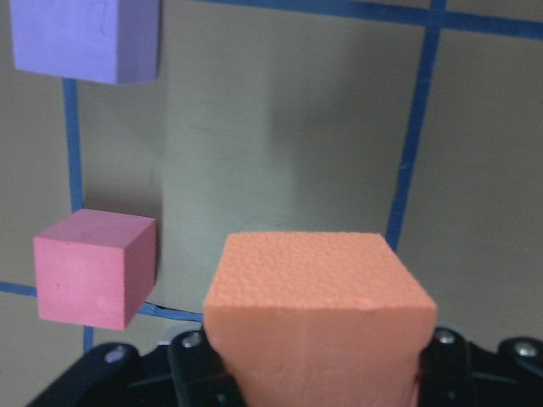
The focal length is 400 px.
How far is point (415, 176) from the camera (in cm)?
27.8
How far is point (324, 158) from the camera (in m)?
0.279
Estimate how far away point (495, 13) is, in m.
0.244
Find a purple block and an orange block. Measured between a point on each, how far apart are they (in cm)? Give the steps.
Purple block: at (89, 40), depth ≈ 20.8 cm
Orange block: at (317, 320), depth ≈ 10.3 cm
Difference across the image ≈ 16.0 cm
Depth difference = 20.8 − 10.3 = 10.5 cm
Total distance = √(difference across the image² + depth difference²) = √(16.0² + 10.5²) = 19.1 cm
